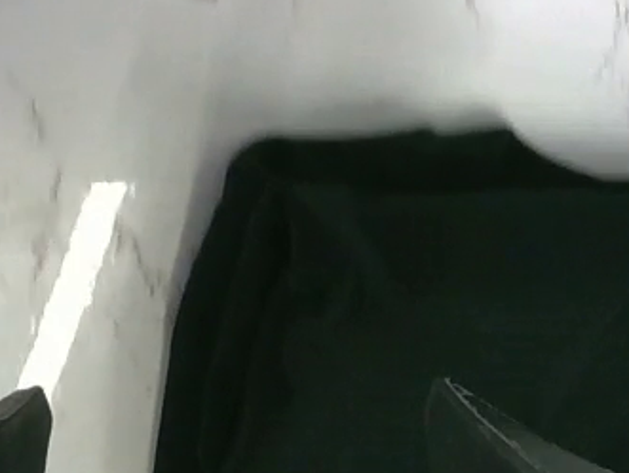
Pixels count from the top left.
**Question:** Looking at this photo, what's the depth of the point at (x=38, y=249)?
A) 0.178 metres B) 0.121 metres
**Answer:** A) 0.178 metres

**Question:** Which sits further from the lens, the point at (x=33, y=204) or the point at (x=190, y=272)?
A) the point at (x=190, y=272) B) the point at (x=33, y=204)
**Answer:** A) the point at (x=190, y=272)

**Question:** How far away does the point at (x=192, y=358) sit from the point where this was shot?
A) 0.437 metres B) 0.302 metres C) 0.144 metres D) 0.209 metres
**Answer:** D) 0.209 metres

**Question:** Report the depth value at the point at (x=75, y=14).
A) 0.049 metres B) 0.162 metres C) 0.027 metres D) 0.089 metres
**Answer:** B) 0.162 metres

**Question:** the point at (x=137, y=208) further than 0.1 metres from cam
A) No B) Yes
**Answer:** B) Yes

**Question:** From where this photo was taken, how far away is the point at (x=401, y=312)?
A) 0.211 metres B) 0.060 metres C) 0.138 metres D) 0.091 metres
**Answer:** A) 0.211 metres

